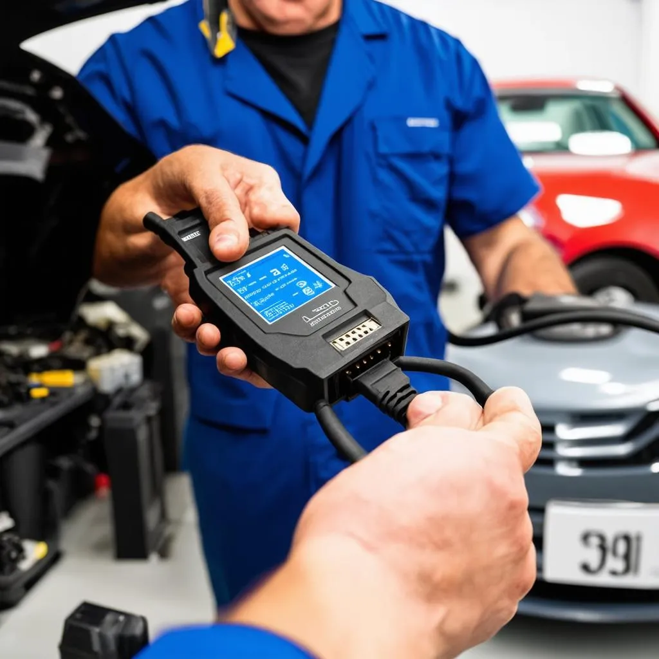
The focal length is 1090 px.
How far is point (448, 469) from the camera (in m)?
0.56
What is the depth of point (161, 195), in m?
0.90
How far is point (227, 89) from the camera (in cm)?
103.8
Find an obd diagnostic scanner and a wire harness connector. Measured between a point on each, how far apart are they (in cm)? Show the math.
Obd diagnostic scanner: pixel (307, 322), depth ≈ 70.5 cm
Wire harness connector: pixel (387, 389), depth ≈ 67.5 cm
Gap across the image ≈ 6.5 cm
Depth gap = 70.5 - 67.5 = 3.0 cm
Distance = sqrt(gap across the image^2 + depth gap^2) = sqrt(6.5^2 + 3.0^2) = 7.2 cm
